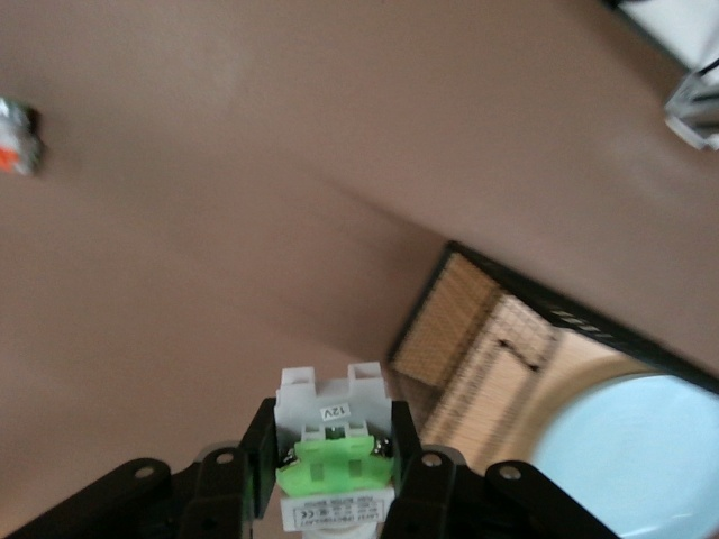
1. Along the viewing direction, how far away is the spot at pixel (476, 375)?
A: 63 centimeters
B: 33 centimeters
B
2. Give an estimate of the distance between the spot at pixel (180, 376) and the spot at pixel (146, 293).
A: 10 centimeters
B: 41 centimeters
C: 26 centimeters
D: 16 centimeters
A
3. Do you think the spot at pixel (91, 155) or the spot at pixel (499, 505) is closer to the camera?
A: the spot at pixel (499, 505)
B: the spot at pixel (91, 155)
A
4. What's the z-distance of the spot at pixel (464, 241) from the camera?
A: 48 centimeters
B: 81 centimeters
A
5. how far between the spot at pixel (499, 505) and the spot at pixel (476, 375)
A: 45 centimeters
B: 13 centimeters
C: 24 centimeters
C
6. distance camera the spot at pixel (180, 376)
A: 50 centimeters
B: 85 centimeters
A
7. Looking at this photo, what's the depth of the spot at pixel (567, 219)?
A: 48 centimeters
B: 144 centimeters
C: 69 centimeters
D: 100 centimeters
A
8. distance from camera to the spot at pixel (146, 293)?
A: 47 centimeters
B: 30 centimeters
A
